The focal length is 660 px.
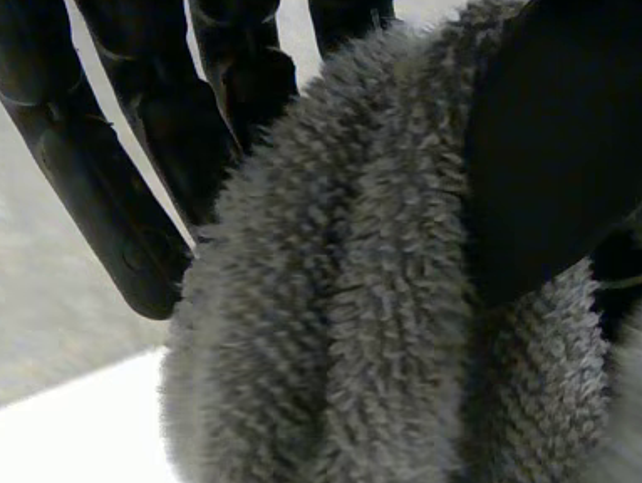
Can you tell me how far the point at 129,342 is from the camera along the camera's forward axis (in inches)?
26.03

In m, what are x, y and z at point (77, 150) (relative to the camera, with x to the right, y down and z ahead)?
(-0.047, -0.017, 0.129)

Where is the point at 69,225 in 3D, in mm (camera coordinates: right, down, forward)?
(-232, -14, 613)

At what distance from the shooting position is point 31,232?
59.9cm

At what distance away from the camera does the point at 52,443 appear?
1.631ft

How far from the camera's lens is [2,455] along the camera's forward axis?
0.497 meters

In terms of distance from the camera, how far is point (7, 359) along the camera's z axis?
1.985 feet

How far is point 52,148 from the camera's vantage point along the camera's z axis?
0.129 m

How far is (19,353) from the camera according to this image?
609 millimetres

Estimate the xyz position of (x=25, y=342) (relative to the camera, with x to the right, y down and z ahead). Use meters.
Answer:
(-0.277, 0.096, 0.612)

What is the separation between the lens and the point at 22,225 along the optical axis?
0.595 metres

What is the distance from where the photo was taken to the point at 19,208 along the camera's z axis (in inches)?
23.26
